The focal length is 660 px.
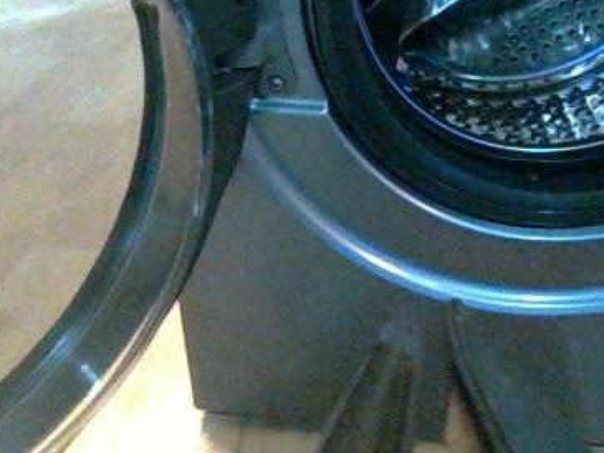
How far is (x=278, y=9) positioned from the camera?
42.8 cm

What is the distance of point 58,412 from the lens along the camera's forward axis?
318 millimetres

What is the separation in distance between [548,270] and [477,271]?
5.8cm

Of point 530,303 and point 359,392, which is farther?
point 530,303

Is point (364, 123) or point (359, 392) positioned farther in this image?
point (364, 123)

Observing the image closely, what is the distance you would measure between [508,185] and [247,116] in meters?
0.221

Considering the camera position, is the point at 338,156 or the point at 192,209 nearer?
the point at 192,209

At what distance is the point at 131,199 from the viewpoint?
0.367 m

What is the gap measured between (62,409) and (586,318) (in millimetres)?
417

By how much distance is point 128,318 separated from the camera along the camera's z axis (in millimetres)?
349

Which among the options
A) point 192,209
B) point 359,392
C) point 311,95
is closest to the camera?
point 359,392

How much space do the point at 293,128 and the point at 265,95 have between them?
32 mm

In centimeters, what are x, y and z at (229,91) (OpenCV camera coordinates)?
(-4.5, -8.5, 41.7)

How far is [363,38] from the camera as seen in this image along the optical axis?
48.5cm

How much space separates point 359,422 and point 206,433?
66.9cm

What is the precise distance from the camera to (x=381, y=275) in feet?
1.779

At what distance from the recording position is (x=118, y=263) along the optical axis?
1.254 feet

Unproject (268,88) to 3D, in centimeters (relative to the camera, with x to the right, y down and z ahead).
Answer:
(-2.3, -9.8, 46.7)

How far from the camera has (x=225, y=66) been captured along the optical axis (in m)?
0.423

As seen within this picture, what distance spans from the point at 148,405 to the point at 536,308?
1.396 feet

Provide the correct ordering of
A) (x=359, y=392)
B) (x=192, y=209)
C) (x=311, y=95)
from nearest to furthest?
(x=359, y=392) < (x=192, y=209) < (x=311, y=95)

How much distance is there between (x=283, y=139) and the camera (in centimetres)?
48.8

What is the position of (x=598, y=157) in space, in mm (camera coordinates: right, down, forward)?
(249, -58, 535)
